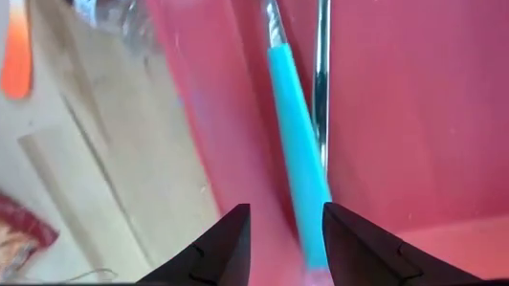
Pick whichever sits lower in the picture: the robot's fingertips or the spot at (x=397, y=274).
the spot at (x=397, y=274)
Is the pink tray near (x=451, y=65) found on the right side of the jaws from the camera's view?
yes
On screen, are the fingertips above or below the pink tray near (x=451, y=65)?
below
